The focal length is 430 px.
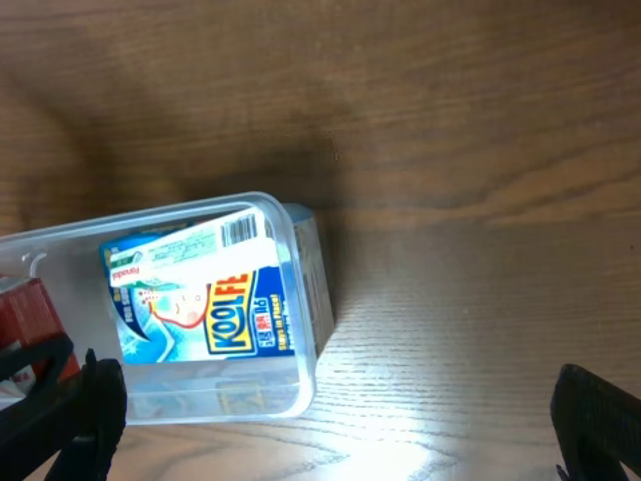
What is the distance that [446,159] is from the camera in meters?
0.301

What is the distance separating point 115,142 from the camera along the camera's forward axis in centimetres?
37.2

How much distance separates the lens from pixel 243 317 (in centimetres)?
32.1

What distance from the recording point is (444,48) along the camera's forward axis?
0.292 meters

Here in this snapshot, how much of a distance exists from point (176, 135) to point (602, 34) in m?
0.312

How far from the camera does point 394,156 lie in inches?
12.23

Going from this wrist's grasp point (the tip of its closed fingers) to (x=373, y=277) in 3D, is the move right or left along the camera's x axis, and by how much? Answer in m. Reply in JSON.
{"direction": "right", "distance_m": 0.036}

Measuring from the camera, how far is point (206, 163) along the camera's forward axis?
0.351 m

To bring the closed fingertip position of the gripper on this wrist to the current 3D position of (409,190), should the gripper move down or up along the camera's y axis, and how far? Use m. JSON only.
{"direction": "up", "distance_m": 0.071}

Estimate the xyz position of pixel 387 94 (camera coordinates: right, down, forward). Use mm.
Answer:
(48, -104, 306)

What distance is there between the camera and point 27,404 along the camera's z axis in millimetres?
73

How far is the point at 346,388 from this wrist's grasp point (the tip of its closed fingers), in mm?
265

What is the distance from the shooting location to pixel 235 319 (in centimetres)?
32.4

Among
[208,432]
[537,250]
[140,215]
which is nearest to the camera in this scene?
[140,215]

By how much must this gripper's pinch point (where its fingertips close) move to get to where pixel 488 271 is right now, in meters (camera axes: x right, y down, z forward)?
(0.116, -0.012, 0.209)

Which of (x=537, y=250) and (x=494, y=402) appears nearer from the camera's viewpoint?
(x=537, y=250)

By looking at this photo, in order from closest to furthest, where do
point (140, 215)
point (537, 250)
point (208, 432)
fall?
1. point (140, 215)
2. point (537, 250)
3. point (208, 432)

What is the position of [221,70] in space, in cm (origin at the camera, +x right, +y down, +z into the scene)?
(-7.7, -13.2, 33.8)

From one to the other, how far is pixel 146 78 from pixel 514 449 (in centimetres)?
40.8

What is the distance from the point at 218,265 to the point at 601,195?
0.253 metres

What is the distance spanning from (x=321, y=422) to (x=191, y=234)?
7.57 inches

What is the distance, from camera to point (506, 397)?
0.312m

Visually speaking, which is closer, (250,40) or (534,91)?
(534,91)

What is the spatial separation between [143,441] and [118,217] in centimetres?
24.4

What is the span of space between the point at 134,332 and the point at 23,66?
25.4 cm

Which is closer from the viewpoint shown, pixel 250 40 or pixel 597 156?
pixel 597 156

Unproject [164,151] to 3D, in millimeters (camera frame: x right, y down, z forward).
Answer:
(-127, -73, 360)
